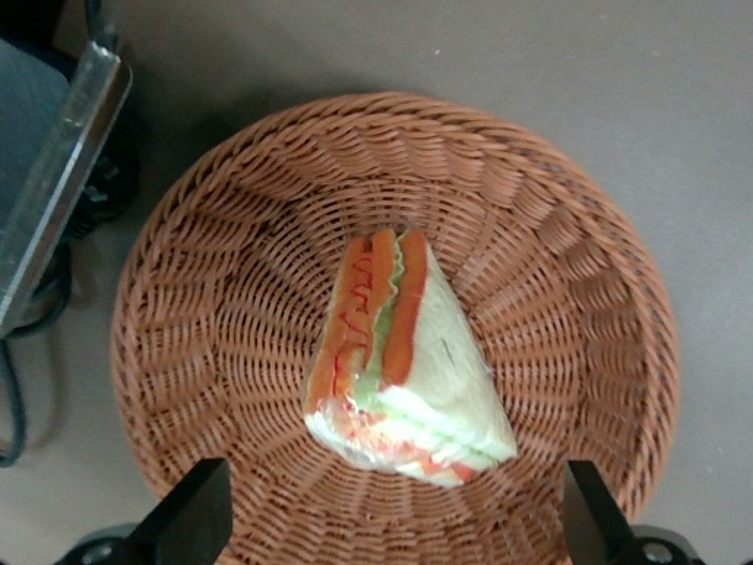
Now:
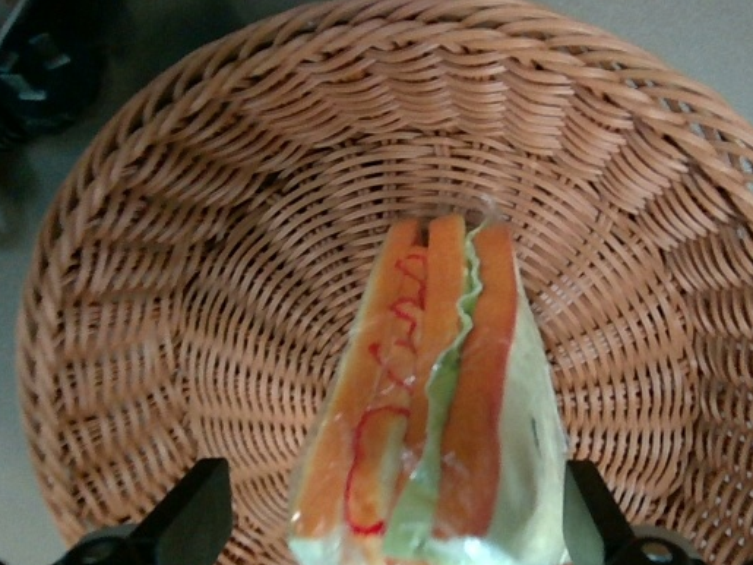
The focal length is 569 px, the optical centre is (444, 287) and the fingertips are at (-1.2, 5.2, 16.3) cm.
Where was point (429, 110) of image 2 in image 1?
[360, 164]
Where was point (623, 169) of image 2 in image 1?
[490, 181]
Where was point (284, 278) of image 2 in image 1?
[283, 292]
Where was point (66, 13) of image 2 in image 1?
[116, 141]
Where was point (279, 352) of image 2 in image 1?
[288, 345]
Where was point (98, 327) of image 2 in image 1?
[162, 345]
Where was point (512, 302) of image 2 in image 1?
[423, 274]
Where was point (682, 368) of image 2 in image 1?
[565, 308]
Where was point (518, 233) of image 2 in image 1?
[434, 234]
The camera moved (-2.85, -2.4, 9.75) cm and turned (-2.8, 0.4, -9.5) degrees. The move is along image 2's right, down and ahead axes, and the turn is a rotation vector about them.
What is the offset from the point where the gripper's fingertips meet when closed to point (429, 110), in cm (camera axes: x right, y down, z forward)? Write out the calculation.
Match in image 1: (360, 164)
Lens distortion: small
With the camera's turn undone = (360, 164) rotated by (2.8, -0.4, 9.5) degrees = (379, 122)
Parallax in x = 379 - 429 = -50 px
Pixels from centre = 379 - 444 = -65 px
Depth = (focal length * move right - pixels from centre * move ahead) / parallax = (569 * (-2.85) - (-65) * 9.75) / (-50) = (-1621.65 - (-633.75)) / (-50) = -987.9 / (-50) = 19.8 cm
Right of the camera = (x - centre x) * depth / focal length = (429 - 444) * 19.8 / 569 = -0.5 cm
Down from the camera = (y - centre y) * depth / focal length = (110 - 287) * 19.8 / 569 = -6.2 cm
Offset = (right, down, depth) - fingertips = (-0.5, -6.2, 19.8) - (-1.2, 5.2, 16.3) = (0.7, -11.4, 3.5) cm
Would closing now pinch that exact spot? no
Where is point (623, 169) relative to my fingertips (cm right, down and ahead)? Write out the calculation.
Match in image 1: (490, 181)
Lens distortion: small
With the camera's turn undone = (490, 181) rotated by (2.8, -0.4, 9.5) degrees = (506, 161)
Parallax in x = 506 - 623 = -117 px
Pixels from centre = 506 - 444 = 62 px
Depth = (focal length * move right - pixels from centre * move ahead) / parallax = (569 * (-2.85) - 62 * 9.75) / (-117) = (-1621.65 - 604.5) / (-117) = -2226.15 / (-117) = 19.0 cm
Right of the camera = (x - centre x) * depth / focal length = (623 - 444) * 19.0 / 569 = 6.0 cm
Down from the camera = (y - centre y) * depth / focal length = (169 - 287) * 19.0 / 569 = -3.9 cm
Offset = (right, down, depth) - fingertips = (6.0, -3.9, 19.0) - (-1.2, 5.2, 16.3) = (7.2, -9.1, 2.7) cm
Would closing now pinch that exact spot? no
